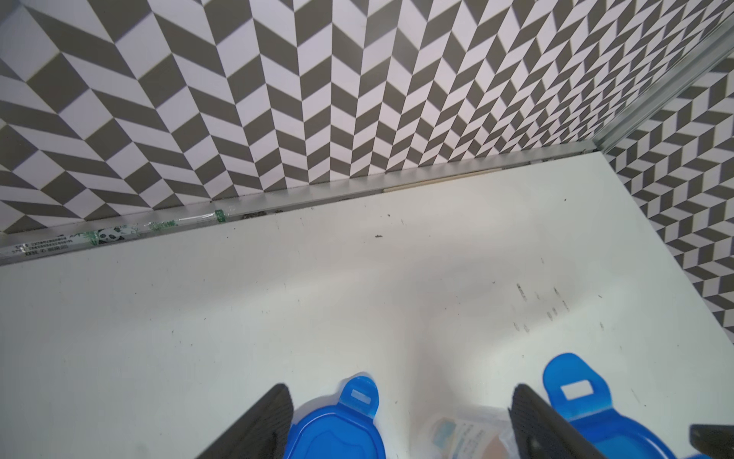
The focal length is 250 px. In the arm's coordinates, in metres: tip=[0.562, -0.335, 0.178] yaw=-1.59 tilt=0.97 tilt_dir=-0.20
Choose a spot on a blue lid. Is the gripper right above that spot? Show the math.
Blue lid: pixel (337, 432)
Where the gripper would land: (345, 389)
Offset right in the picture ≈ -0.004 m
Offset up in the picture ≈ -0.029 m
Picture right, in the arm's axes = (cos(yaw), sin(yaw)) = (cos(-1.59), sin(-1.59)) = (-0.019, -1.000)
Picture up, in the arm's axes = (-sin(yaw), cos(yaw)) = (1.000, -0.019)
Move = offset right × picture right + offset up × picture up = -0.004 × (-0.019, -1.000) + (-0.029) × (1.000, -0.019) = (-0.029, 0.005) m
Goal = tip + move = (0.562, -0.335) + (-0.029, 0.005) = (0.533, -0.330) m
Distance to move = √((-0.029)² + 0.005²) = 0.029 m
Lined up (within 0.02 m)? 0.029 ≥ 0.02, so no
